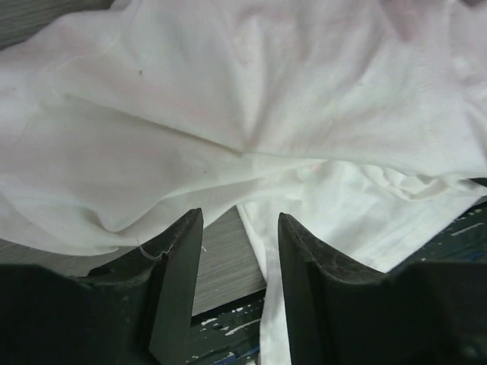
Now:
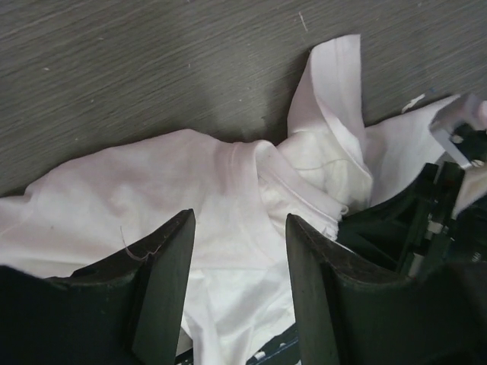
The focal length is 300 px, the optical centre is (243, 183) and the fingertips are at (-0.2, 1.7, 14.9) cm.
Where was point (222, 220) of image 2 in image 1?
[396, 84]
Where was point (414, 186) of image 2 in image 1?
out of view
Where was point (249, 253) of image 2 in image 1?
[421, 143]
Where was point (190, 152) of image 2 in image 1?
out of view
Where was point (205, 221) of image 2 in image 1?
[371, 82]
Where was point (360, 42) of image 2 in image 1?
out of view
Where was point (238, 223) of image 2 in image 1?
[417, 92]
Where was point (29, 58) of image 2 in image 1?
out of view
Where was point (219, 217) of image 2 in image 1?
[393, 77]
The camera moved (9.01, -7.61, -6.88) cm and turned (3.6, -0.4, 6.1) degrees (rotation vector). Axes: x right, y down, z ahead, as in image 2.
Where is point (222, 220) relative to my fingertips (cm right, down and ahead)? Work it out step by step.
Match in image 1: (396, 84)
Lens distortion: small
Corrected for the turn = (396, 84) rotated by (-3.6, 0.4, -6.1) degrees = (385, 89)
Parallax in x = 385 - 222 = 163 px
Pixels from centre = 385 - 243 = 142 px
Depth = (focal length · move right - pixels from centre · move ahead) / parallax = (300 · 9.01 - 142 · (-6.88)) / 163 = (2703 - (-976.96)) / 163 = 3679.96 / 163 = 22.6 cm
Right of the camera = (x - centre x) · depth / focal length = (222 - 243) · 22.6 / 300 = -1.6 cm
Down from the camera = (y - centre y) · depth / focal length = (220 - 183) · 22.6 / 300 = 2.8 cm
Offset = (right, down, depth) - fingertips = (-1.6, 2.8, 22.6) - (-0.2, 1.7, 14.9) = (-1.4, 1.1, 7.7) cm
Between the fingers? no
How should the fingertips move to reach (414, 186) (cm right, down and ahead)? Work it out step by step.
Match in image 1: out of view, so can't triangulate
Depth by eye ≈ 22.5 cm
Right of the camera ≈ 13.0 cm
Down from the camera ≈ 0.2 cm
Offset = (right, down, depth) - fingertips = (13.0, 0.2, 22.5) - (-0.2, 1.7, 14.9) = (13.2, -1.5, 7.6) cm
Between the fingers? no
